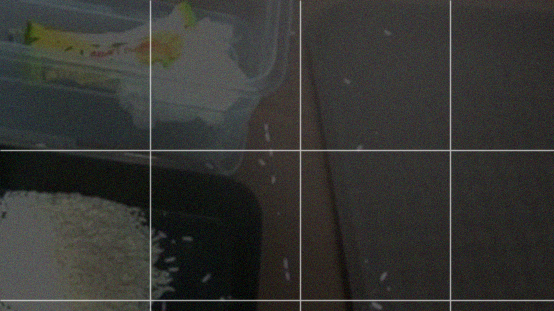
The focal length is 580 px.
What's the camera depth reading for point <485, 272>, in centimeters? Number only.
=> 39.1
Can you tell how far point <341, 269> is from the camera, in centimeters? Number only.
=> 37.3
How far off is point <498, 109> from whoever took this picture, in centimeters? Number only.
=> 46.4
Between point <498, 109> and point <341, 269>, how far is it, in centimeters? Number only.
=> 19.2
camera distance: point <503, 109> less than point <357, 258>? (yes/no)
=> no
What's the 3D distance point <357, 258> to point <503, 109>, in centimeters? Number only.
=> 18.4
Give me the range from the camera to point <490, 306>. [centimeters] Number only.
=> 38.0
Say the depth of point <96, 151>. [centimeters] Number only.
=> 36.8
